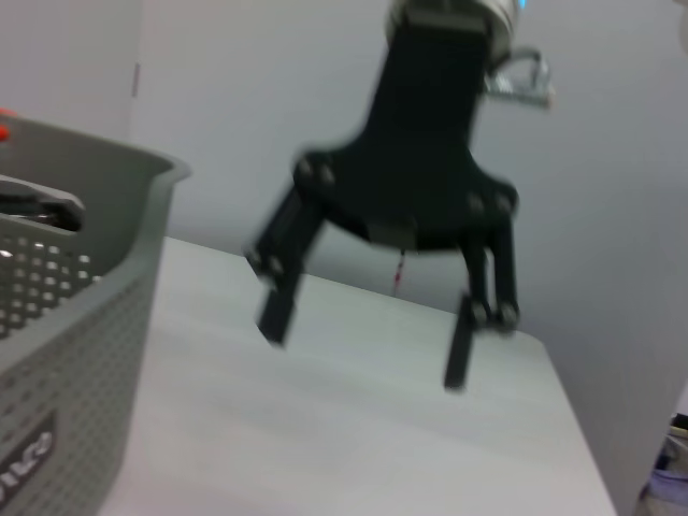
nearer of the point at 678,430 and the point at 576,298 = The point at 576,298.
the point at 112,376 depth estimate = 0.325 metres.
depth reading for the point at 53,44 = 0.840 metres.
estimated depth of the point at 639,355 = 0.878 metres.
